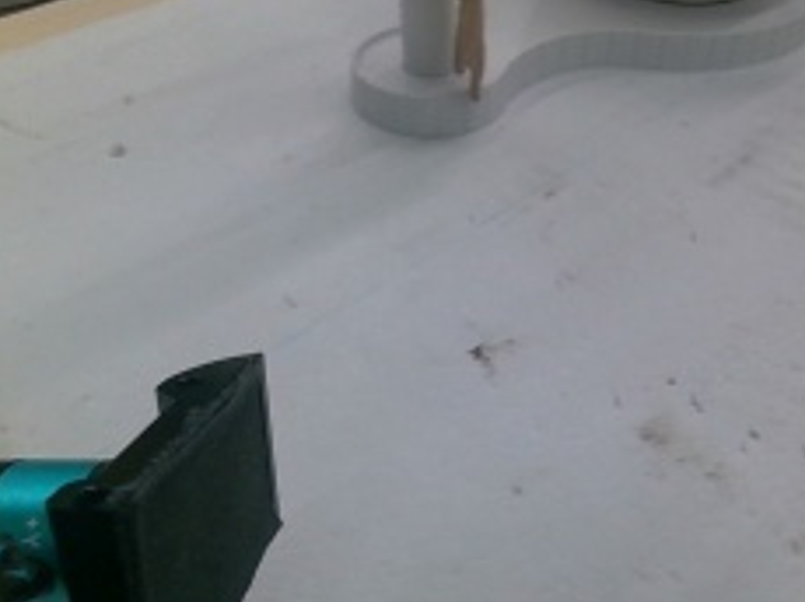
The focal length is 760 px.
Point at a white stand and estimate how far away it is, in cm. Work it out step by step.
Pixel: (568, 26)
Edge pixels: (355, 54), (782, 54)
Apparent size = 782 − 355 = 427 px
Real size ≈ 17.7 cm
Depth = focal length × real size / apparent size = 760 × 17.7 / 427 = 31.5 cm
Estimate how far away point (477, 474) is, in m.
0.183
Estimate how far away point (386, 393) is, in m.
0.198
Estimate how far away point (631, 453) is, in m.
0.188
